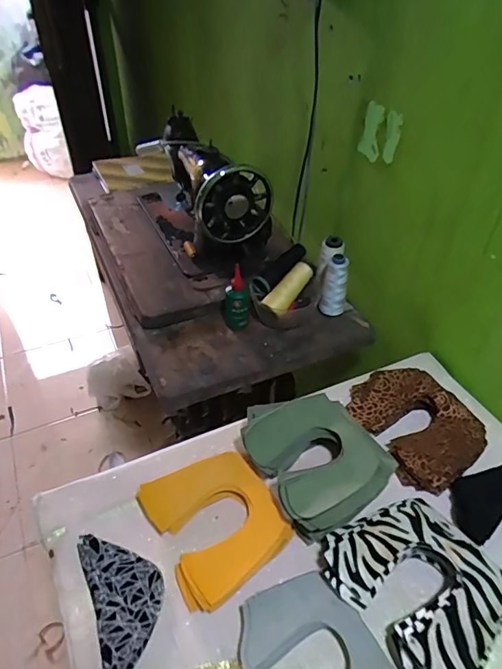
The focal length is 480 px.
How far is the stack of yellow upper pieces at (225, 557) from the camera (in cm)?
56.2
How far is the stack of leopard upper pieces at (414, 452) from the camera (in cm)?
66.5
